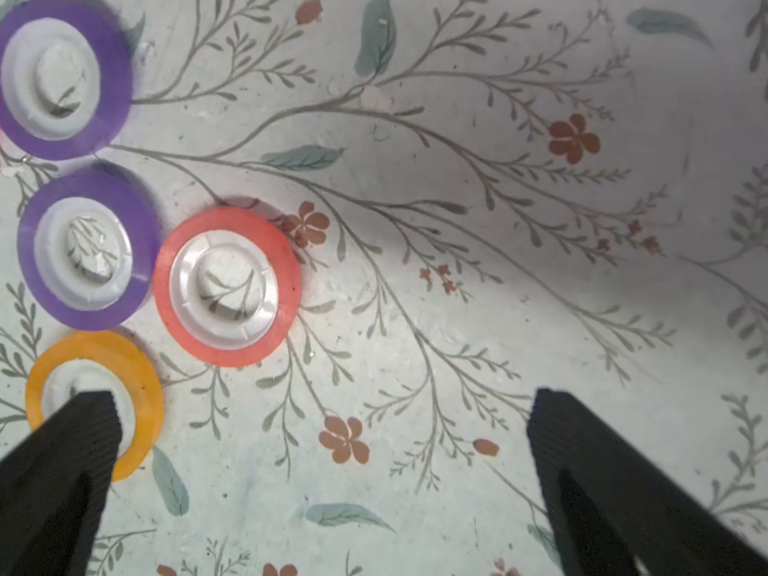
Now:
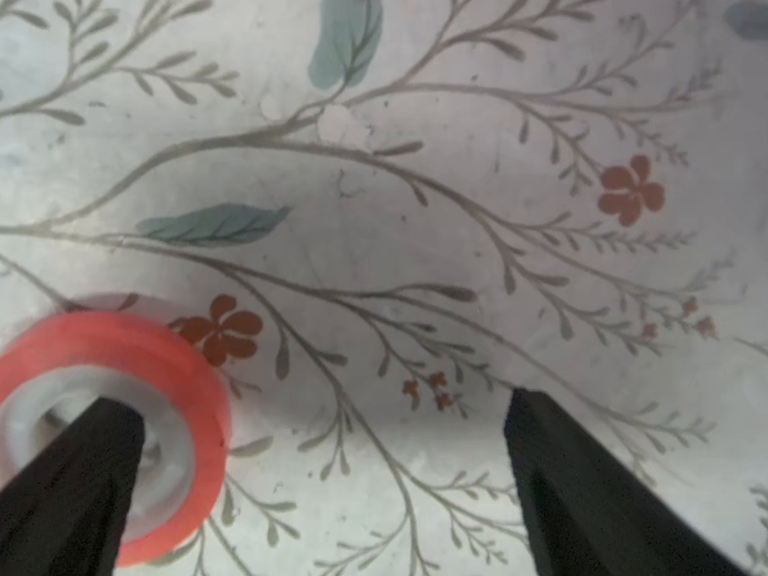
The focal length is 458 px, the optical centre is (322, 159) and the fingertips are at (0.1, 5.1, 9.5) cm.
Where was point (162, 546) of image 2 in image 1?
[255, 359]
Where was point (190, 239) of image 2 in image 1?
[288, 166]
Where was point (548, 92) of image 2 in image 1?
[504, 74]
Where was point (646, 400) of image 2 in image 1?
[610, 302]
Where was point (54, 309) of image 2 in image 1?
[214, 205]
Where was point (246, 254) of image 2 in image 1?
[319, 176]
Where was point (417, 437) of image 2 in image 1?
[432, 313]
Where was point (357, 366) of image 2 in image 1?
[389, 255]
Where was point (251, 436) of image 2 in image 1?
[322, 299]
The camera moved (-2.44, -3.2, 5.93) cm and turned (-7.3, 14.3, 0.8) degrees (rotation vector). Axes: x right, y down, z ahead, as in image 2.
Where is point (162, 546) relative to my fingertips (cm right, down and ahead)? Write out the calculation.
In image 1: (255, 359)
Lens distortion: small
Without the rotation = (255, 359) rotated by (7.3, -14.3, -0.8) degrees = (140, 305)
Parallax in y = 305 - 546 = -241 px
Pixels from centre = 305 - 159 = 146 px
Depth = (focal length * move down - pixels from centre * move ahead) / parallax = (458 * (-3.2) - 146 * 5.93) / (-241) = (-1465.6 - 865.78) / (-241) = -2331.38 / (-241) = 9.7 cm
Right of the camera ≈ -3.4 cm
Down from the camera ≈ 7.7 cm
Offset = (right, down, depth) - fingertips = (-3.4, 7.7, 9.7) - (0.1, 5.1, 9.5) = (-3.5, 2.6, 0.2) cm
Is that point where the fingertips would close? no
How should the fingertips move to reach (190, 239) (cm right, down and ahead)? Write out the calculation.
In image 1: (288, 166)
Lens distortion: small
Without the rotation = (288, 166) rotated by (7.3, -14.3, -0.8) degrees = (167, 107)
Parallax in y = 107 - 239 = -132 px
Pixels from centre = 107 - 159 = -52 px
Depth = (focal length * move down - pixels from centre * move ahead) / parallax = (458 * (-3.2) - (-52) * 5.93) / (-132) = (-1465.6 - (-308.36)) / (-132) = -1157.24 / (-132) = 8.8 cm
Right of the camera = (x - centre x) * depth / focal length = (190 - 322) * 8.8 / 458 = -2.5 cm
Down from the camera = (y - centre y) * depth / focal length = (239 - 159) * 8.8 / 458 = 1.5 cm
Offset = (right, down, depth) - fingertips = (-2.5, 1.5, 8.8) - (0.1, 5.1, 9.5) = (-2.6, -3.6, -0.7) cm
Is that point where the fingertips would close? no
